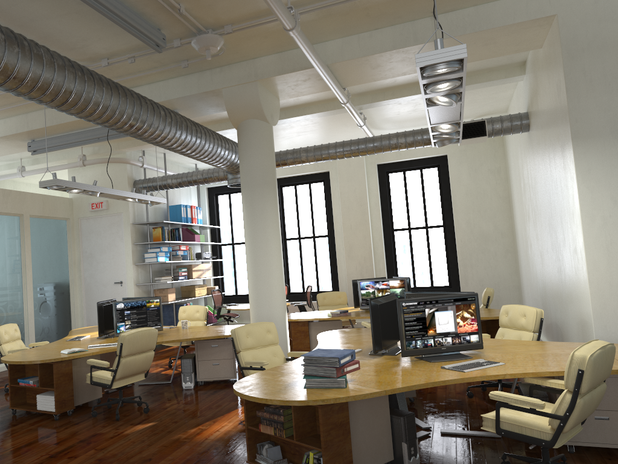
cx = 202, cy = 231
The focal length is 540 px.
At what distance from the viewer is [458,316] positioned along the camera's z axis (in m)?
4.81

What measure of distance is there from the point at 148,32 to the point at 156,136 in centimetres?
132

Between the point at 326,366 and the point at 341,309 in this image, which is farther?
the point at 341,309

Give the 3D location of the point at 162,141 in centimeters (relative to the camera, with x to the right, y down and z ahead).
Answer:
(-52, -117, 689)

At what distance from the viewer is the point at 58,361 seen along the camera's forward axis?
252 inches

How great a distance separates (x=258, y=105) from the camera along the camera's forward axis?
7295 millimetres

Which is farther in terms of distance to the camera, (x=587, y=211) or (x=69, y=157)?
(x=69, y=157)

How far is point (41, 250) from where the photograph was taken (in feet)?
37.7

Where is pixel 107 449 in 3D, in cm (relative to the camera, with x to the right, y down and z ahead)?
(-91, 210, 518)

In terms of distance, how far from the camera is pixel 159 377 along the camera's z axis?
848 centimetres

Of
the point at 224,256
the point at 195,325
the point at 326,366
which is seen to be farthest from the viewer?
the point at 224,256

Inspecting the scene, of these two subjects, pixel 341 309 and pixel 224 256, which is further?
pixel 224 256

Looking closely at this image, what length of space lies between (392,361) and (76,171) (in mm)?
9293

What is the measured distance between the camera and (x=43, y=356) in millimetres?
6516

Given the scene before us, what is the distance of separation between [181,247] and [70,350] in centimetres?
607

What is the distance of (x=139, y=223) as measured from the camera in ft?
38.7

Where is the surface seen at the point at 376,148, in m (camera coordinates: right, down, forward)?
(2.99, -1.44, 9.20)

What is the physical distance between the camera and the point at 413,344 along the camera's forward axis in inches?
186

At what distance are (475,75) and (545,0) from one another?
2737 mm

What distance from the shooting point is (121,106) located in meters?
5.80

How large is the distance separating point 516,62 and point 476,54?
5.91 feet

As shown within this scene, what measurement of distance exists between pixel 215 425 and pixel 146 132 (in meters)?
3.45

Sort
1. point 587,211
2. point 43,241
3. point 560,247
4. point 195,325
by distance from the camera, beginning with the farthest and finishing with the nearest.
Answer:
point 43,241 → point 195,325 → point 560,247 → point 587,211
